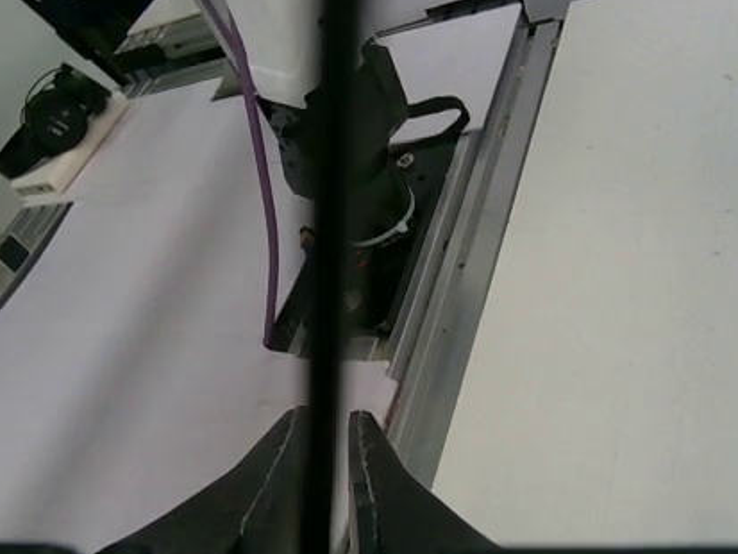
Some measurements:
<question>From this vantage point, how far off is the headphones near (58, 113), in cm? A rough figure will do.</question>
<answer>83 centimetres</answer>
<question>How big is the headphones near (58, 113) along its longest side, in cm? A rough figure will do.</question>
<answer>16 centimetres</answer>
